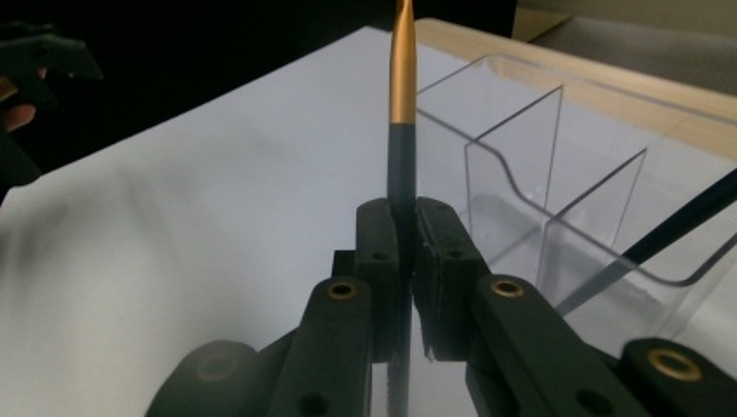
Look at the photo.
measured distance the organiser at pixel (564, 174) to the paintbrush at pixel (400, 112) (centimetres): 14.9
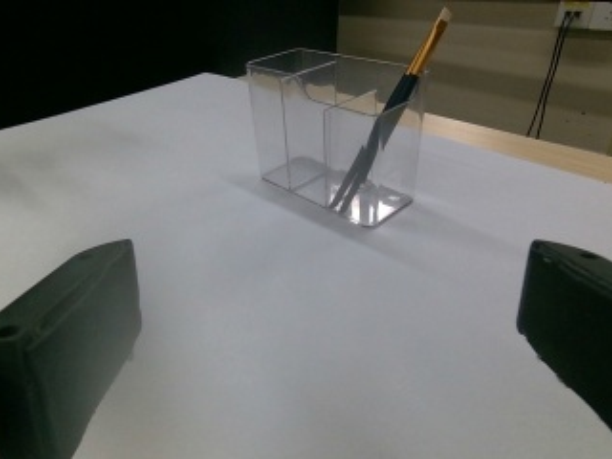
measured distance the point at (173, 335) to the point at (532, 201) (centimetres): 27.5
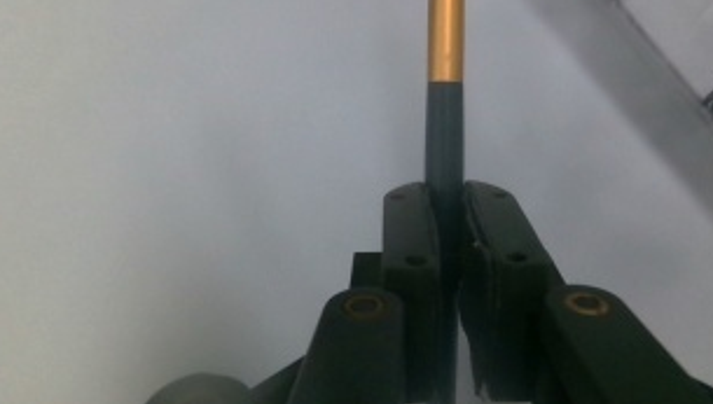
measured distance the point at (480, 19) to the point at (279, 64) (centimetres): 6.3
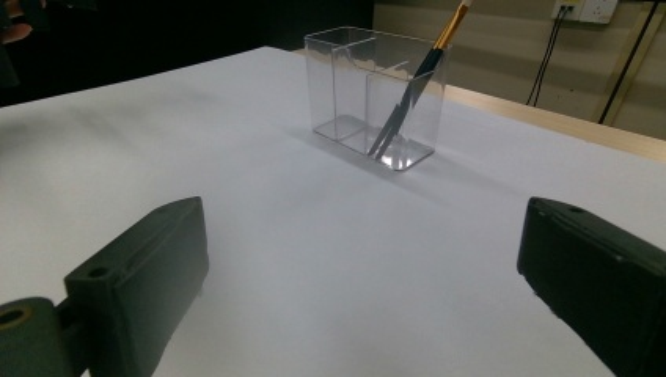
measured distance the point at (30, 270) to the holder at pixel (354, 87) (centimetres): 27.7
